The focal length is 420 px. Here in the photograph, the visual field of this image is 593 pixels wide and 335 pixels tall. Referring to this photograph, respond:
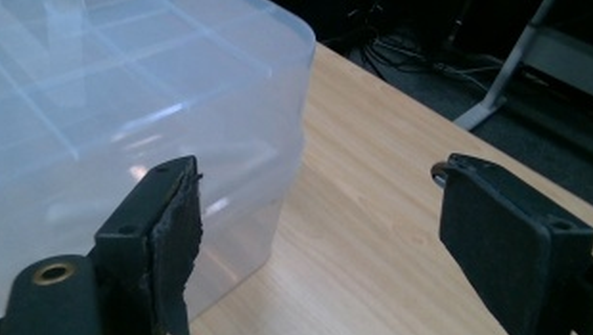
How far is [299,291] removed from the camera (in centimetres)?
30.4

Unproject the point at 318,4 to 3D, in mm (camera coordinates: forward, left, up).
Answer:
(1689, -90, 669)

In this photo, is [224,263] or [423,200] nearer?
[224,263]

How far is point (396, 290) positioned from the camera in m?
0.318

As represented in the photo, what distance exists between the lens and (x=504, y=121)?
5.437 feet

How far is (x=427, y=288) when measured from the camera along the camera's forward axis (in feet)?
1.059

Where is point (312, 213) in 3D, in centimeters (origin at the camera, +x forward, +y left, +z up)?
(35.6, -1.4, -3.9)

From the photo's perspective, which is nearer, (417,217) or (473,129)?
(417,217)

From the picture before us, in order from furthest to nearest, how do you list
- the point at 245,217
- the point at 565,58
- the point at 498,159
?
the point at 565,58 → the point at 498,159 → the point at 245,217

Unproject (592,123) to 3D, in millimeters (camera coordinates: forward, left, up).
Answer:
(1741, -1226, 184)

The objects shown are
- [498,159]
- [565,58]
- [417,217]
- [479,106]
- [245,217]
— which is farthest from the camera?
[479,106]

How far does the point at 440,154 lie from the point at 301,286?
8.80 inches

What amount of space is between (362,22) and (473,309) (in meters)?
1.706

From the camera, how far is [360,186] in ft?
1.271

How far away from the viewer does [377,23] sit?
1.967 meters

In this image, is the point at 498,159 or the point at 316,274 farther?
the point at 498,159

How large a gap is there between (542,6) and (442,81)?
50.1 centimetres

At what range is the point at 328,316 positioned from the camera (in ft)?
0.965

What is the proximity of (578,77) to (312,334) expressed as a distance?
1.547 metres

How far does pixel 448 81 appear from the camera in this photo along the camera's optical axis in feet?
5.960

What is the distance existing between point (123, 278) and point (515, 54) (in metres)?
1.713

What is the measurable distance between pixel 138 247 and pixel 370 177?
346mm

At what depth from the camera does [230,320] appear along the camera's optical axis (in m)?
0.280
